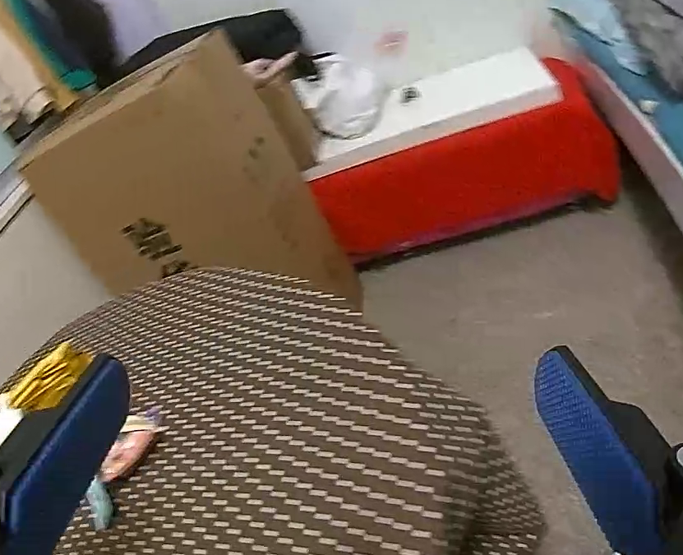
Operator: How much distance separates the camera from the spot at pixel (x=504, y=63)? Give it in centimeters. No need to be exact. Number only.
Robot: 128
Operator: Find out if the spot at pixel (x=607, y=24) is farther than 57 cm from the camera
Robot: Yes.
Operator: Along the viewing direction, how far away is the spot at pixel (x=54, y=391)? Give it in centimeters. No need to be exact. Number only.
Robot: 40
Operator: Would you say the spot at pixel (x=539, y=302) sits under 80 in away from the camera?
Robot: Yes.
